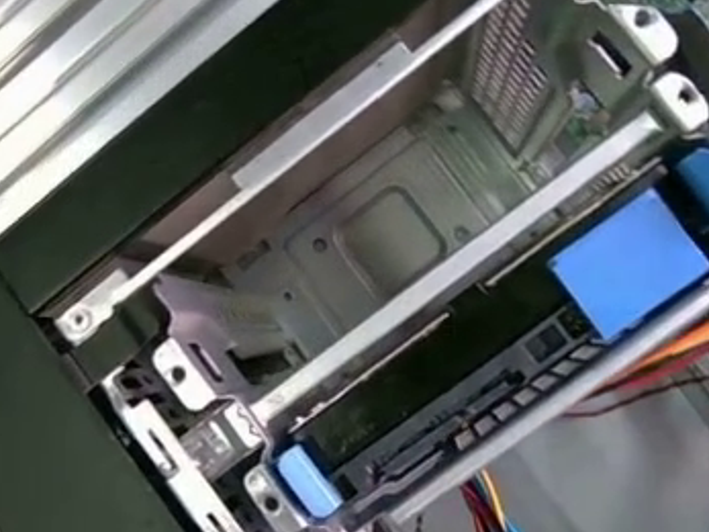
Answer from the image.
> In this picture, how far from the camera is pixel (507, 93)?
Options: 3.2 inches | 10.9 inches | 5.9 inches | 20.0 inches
10.9 inches
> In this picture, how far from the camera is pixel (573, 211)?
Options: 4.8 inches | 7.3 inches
7.3 inches
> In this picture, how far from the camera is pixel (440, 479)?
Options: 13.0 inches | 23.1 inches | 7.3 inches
7.3 inches
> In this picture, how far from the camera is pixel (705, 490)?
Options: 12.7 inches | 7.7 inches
12.7 inches
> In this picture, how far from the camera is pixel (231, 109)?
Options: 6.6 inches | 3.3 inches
6.6 inches
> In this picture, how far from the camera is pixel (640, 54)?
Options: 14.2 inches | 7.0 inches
7.0 inches
